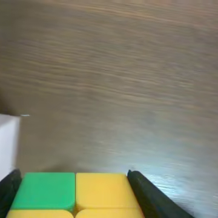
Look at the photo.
distance camera the spot at pixel <206, 102>
Give it in cm.
Approx. 26.4 cm.
As seen in the photo, which lies farther from the camera: the spot at pixel <151, 95> or the colourful puzzle cube located at <71, 193>?
The spot at pixel <151, 95>.
Say the depth of the spot at pixel <134, 154>. Give it in cm.
Approx. 26.1 cm.
how far is it the spot at pixel <12, 54> to the colourful puzzle cube located at <71, 193>
Give it in cm.
Approx. 20.8 cm.
What's the as-the-crow-flies distance from the spot at pixel <134, 154> to the spot at pixel <152, 30>? Give it in cm.
Approx. 15.4 cm.
What distance separates the spot at pixel <151, 95> from the spot at pixel <42, 90>? Give it in cm.
Approx. 13.5 cm.
Check: the spot at pixel <12, 54> nearer than 50 cm to camera? Answer yes or no.
Yes.
Could you estimate how far the spot at pixel <42, 90> is from the camera? Give it in cm.
Approx. 23.5 cm.
